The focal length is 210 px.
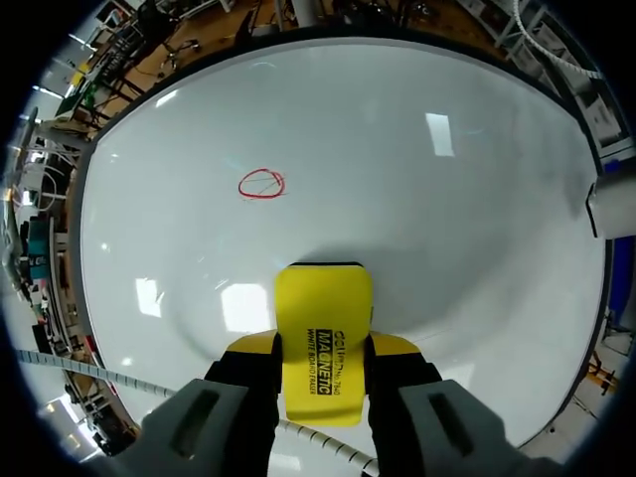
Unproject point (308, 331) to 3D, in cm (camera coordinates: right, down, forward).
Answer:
(-0.7, 4.2, 9.3)

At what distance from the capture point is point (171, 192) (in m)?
0.141

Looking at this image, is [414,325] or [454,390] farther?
[414,325]

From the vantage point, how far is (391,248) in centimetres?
12.3

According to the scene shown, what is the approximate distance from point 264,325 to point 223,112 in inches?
6.74

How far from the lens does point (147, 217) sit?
0.473 ft

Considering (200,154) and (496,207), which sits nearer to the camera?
(496,207)

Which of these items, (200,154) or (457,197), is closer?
(457,197)

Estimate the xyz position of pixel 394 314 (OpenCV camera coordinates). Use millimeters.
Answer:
(45, 45, 122)

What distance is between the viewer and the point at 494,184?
4.47 inches

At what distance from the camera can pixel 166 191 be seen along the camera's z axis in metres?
0.141

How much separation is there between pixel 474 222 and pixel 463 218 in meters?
0.010

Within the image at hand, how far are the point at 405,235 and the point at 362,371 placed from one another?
0.082 metres

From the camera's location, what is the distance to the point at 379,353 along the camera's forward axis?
0.078 metres

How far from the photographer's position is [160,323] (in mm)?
143

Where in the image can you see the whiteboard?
(397, 180)

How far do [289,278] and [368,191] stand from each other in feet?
0.232

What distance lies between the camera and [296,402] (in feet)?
0.295
